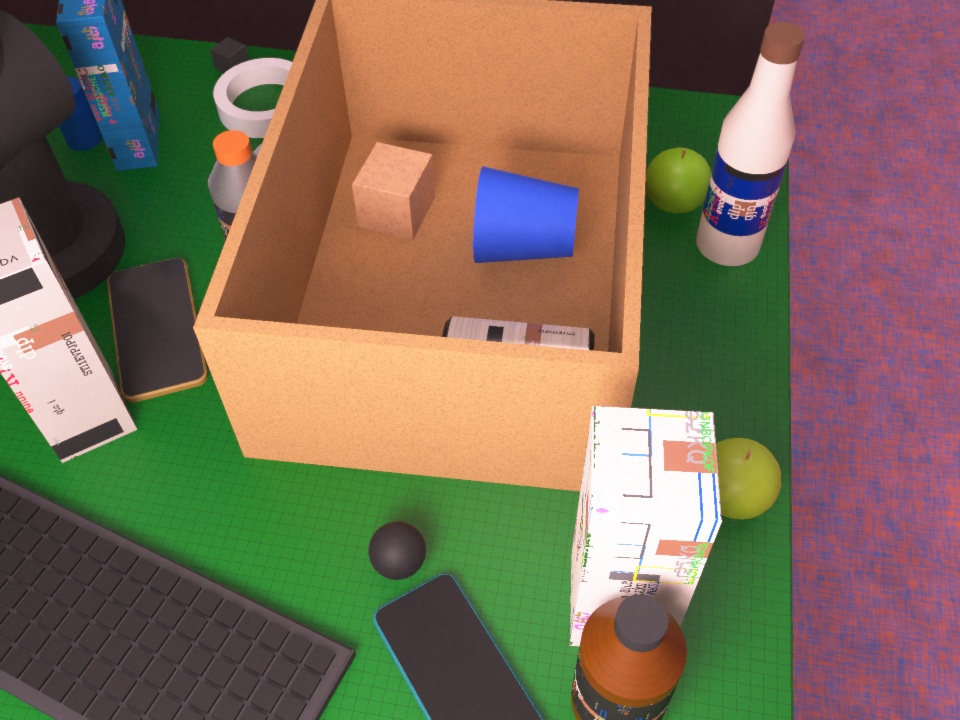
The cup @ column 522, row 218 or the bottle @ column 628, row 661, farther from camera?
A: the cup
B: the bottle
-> A
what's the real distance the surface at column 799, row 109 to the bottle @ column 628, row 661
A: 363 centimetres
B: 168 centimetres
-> B
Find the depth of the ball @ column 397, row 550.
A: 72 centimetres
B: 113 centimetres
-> A
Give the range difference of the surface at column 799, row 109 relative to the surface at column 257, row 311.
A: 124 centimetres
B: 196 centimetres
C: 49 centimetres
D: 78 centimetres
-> A
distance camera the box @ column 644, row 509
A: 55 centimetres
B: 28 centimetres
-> A
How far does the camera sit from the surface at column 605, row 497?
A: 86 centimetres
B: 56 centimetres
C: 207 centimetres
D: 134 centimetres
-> B
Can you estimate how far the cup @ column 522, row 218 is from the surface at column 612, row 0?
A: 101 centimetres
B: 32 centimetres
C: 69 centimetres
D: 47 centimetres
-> C
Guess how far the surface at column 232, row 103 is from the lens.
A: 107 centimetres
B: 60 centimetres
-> A
